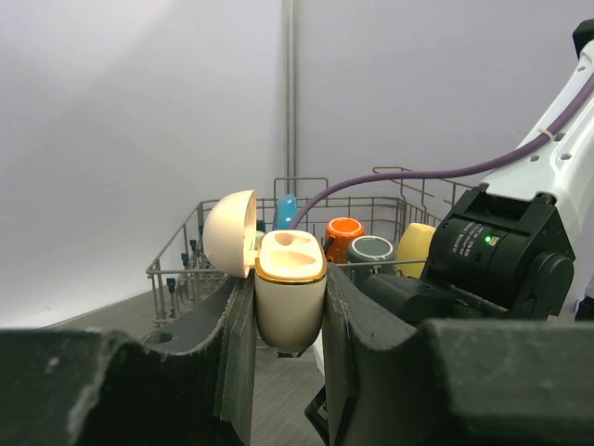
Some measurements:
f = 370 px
The pale peach charging case at [290, 302] and pixel [43, 239] sit about 68.4 cm from each other.
In camera coordinates, the pale peach charging case at [290, 302] has a depth of 10.3 cm.
Depth-wise, of pixel [96, 152] and pixel [296, 121], the nearer is pixel [96, 152].
